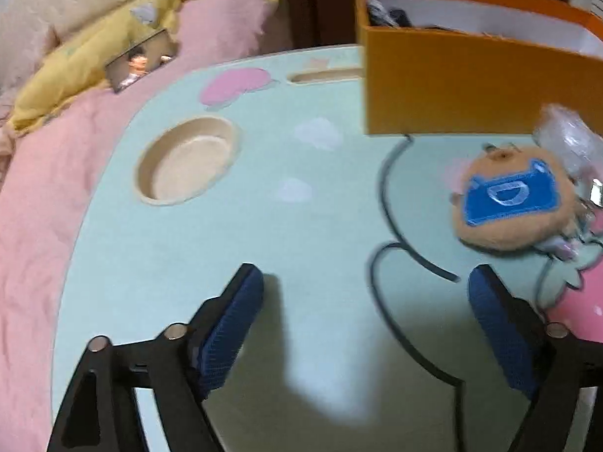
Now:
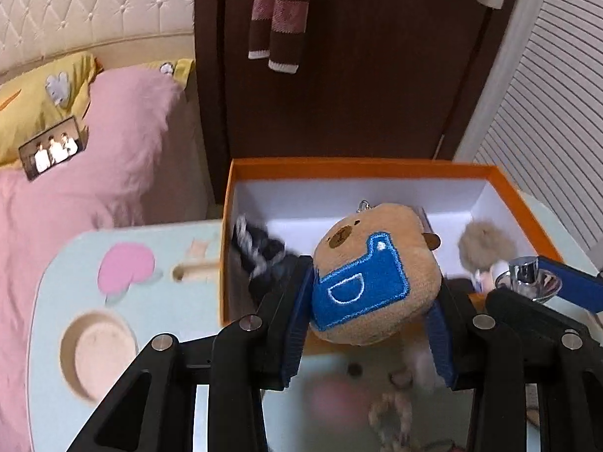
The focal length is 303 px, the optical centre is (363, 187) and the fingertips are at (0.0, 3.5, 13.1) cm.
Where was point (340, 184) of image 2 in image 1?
[460, 5]
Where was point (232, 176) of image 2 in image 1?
out of view
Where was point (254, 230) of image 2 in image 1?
[392, 11]
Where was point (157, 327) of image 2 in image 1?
[270, 116]
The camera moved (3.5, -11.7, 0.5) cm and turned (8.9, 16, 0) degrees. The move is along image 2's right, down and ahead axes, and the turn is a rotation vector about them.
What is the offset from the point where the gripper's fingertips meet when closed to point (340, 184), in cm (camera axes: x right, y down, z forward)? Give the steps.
In image 1: (460, 5)
Lens distortion: too large to triangulate
Estimated depth ~ 24.5 cm
Right of the camera = (x - centre x) * depth / focal length = (340 - 363) * 24.5 / 303 = -1.9 cm
Down from the camera = (y - centre y) * depth / focal length = (184 - 187) * 24.5 / 303 = -0.2 cm
Offset = (right, down, depth) - fingertips = (-1.9, -0.2, 24.5) - (0.0, 3.5, 13.1) = (-1.9, -3.7, 11.4) cm
Between the fingers? no
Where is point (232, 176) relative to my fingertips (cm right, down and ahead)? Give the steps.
In image 1: out of view, so can't triangulate
Estimated depth ~ 19.9 cm
Right of the camera ~ -9.2 cm
Down from the camera ~ -0.8 cm
Offset = (right, down, depth) - fingertips = (-9.2, -0.8, 19.9) - (0.0, 3.5, 13.1) = (-9.2, -4.3, 6.8) cm
Between the fingers? no
